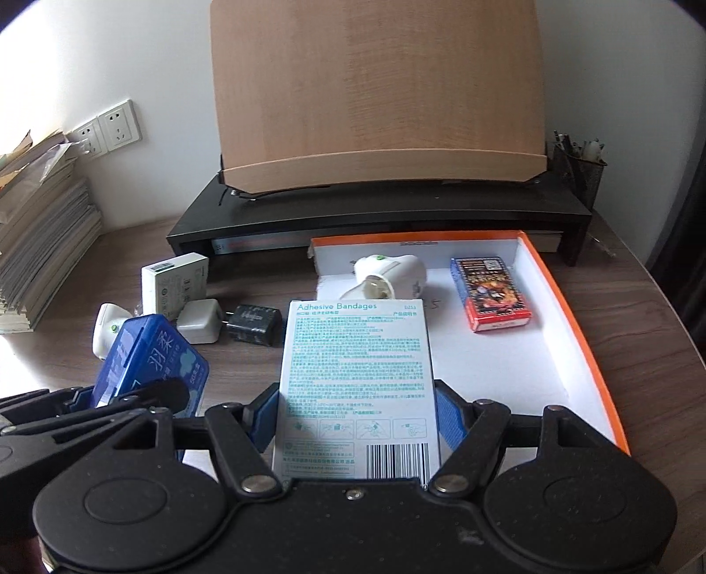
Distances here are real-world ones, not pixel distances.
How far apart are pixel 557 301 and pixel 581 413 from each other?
9.9 centimetres

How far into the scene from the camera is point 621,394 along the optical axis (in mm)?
220

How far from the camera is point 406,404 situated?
121mm

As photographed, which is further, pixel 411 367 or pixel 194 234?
pixel 194 234

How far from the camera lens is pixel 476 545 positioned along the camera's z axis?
0.132ft

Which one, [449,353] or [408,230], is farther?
[408,230]

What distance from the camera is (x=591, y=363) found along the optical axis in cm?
19.9

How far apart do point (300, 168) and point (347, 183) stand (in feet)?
0.179

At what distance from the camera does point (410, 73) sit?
0.284m

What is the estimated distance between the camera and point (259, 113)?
0.313m

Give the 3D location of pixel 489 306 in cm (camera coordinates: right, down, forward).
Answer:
(12.2, -0.3, 28.2)

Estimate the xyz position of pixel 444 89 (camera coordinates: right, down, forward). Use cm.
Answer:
(9.8, -24.0, 29.1)

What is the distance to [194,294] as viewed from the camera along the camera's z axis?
0.325m

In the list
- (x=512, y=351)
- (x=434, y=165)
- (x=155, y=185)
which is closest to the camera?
(x=512, y=351)

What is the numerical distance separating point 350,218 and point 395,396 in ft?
0.752

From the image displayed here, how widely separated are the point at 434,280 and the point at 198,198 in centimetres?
32.1

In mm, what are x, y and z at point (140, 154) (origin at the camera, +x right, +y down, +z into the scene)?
(-383, -277, 449)

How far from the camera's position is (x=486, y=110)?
298 mm

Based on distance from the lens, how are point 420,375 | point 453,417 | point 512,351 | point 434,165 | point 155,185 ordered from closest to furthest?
point 453,417 → point 420,375 → point 512,351 → point 434,165 → point 155,185

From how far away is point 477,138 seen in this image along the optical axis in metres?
0.316

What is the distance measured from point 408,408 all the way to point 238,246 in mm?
354

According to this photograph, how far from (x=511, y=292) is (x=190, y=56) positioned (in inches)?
21.48

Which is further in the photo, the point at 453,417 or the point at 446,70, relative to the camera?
the point at 446,70
